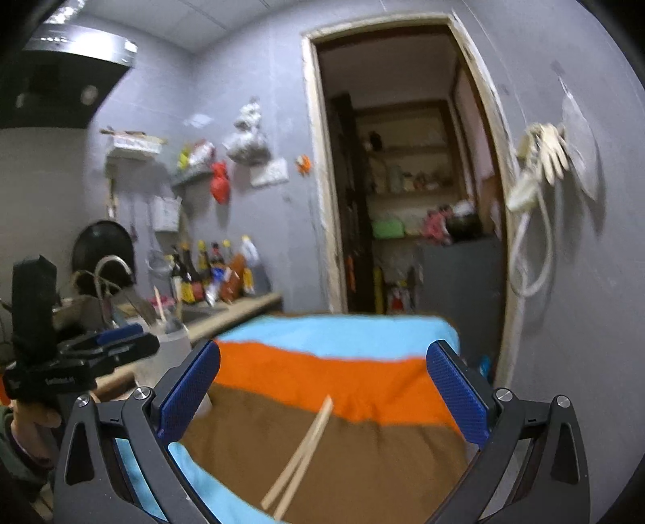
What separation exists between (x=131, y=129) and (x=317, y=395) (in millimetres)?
1298

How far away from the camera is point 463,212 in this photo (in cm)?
116.8

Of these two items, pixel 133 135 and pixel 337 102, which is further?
pixel 337 102

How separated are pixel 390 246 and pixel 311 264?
1.283 m

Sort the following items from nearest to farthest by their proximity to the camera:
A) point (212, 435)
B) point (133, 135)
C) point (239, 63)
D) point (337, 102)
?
point (212, 435)
point (133, 135)
point (239, 63)
point (337, 102)

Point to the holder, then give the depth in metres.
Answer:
(173, 343), 0.271 metres

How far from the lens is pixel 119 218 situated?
2.584 feet

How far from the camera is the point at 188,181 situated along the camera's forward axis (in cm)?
107.9

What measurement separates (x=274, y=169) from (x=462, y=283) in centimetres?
103.0

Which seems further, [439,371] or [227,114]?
[227,114]

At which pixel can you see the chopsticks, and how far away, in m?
(302, 456), 0.210 m

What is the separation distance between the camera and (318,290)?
0.975 metres

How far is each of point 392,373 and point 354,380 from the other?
6.1cm

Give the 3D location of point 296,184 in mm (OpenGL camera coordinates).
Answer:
(-93, 335, -932)

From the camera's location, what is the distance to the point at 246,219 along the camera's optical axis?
3.391ft

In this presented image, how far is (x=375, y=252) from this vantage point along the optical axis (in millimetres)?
2110

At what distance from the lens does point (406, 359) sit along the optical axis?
38.5 cm

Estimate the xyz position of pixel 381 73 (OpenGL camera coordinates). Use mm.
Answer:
(530, 1687, -1600)

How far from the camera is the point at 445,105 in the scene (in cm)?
159.7
